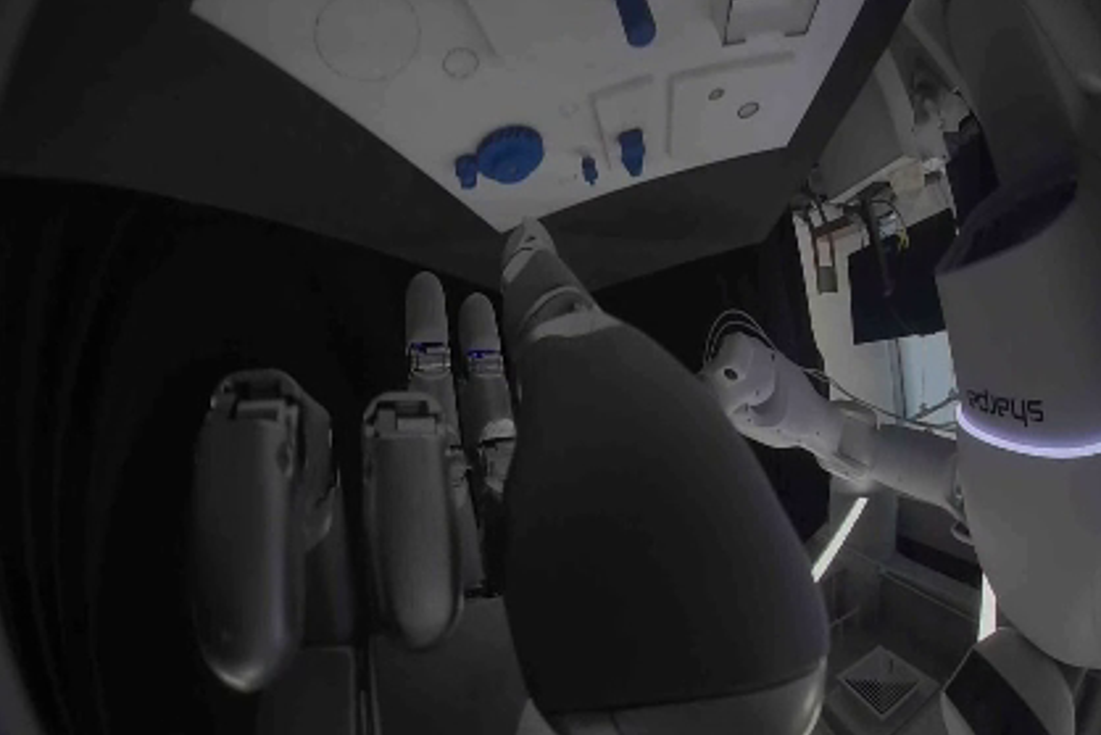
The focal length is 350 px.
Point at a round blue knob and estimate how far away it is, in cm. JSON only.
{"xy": [512, 154], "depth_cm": 27.4}
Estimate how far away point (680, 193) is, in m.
0.434
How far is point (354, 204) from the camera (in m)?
0.300
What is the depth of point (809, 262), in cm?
238.7
